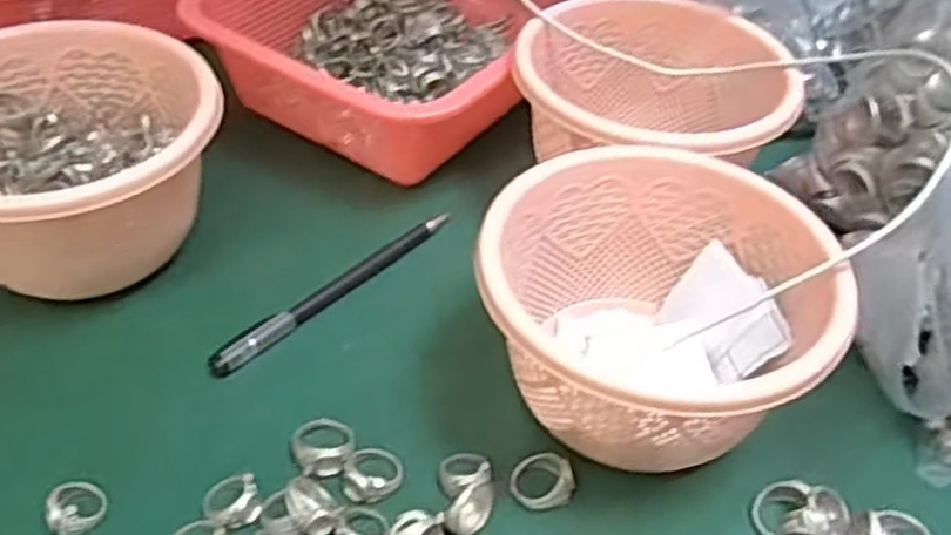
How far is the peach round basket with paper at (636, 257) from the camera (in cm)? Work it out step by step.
Edge pixels: (477, 291), (857, 291)
True size across the view ~ 16.6 cm
Apparent size = 857 - 477 = 380 px
Focal length ~ 920 px
Distance from the camera = focal length * true size / apparent size = 920 * 16.6 / 380 = 40.2 cm
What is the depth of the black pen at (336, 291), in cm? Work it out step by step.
Edge pixels: (209, 371), (446, 213)
True size across the view ~ 14.4 cm
Apparent size = sqrt((446 - 209)**2 + (371 - 213)**2) = 285 px
Distance from the camera = focal length * true size / apparent size = 920 * 14.4 / 285 = 46.5 cm
